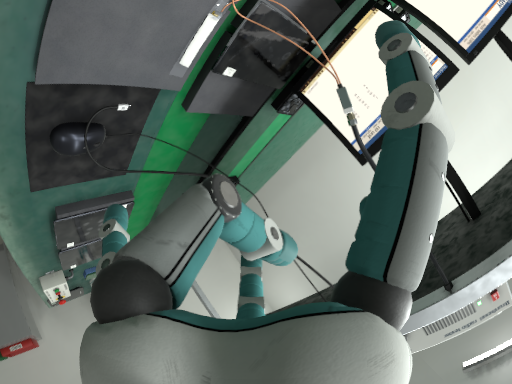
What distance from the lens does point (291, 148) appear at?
1184mm

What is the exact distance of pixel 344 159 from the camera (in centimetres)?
205.7

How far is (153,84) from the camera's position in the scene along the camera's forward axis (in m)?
0.35

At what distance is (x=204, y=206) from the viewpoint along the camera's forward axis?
0.07 metres

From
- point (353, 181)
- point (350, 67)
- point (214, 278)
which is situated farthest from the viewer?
point (214, 278)

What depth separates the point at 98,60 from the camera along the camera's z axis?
24.5cm

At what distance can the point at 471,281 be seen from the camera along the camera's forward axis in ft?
0.80

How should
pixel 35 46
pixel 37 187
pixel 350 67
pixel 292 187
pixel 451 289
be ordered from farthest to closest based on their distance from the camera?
pixel 292 187 > pixel 350 67 > pixel 37 187 > pixel 451 289 > pixel 35 46

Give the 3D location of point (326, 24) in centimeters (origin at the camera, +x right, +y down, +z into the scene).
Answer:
(16.8, -39.8, 45.3)

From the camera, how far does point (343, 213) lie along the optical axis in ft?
7.08

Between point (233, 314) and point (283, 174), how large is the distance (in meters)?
1.74

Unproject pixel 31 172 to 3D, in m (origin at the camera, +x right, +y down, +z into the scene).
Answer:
(-0.432, -0.038, 0.314)

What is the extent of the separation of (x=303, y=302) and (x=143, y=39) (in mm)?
1014

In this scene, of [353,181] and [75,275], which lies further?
[353,181]

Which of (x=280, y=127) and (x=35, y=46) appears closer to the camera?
(x=35, y=46)

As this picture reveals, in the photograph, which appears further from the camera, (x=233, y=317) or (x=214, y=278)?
(x=214, y=278)

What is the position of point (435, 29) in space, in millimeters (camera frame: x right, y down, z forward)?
(399, -361, 335)

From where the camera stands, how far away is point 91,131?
0.34 m

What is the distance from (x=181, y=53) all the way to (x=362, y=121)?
41.0 centimetres

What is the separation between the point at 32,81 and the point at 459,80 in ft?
7.74

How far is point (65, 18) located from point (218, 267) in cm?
298.1

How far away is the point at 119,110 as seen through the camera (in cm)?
37.3

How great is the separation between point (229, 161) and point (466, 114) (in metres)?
1.91
